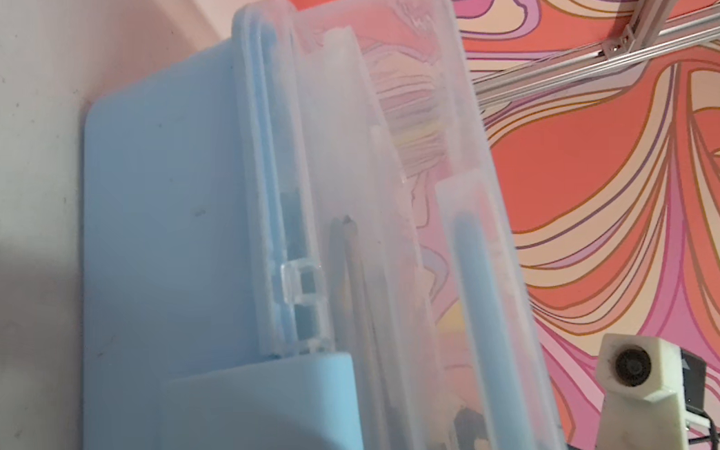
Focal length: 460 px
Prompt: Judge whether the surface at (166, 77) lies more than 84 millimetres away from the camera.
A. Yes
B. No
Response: A

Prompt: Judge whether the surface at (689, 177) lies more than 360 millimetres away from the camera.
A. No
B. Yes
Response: B

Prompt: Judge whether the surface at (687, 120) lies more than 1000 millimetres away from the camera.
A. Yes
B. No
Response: B

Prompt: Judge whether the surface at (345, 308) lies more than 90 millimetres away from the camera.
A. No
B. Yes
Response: B

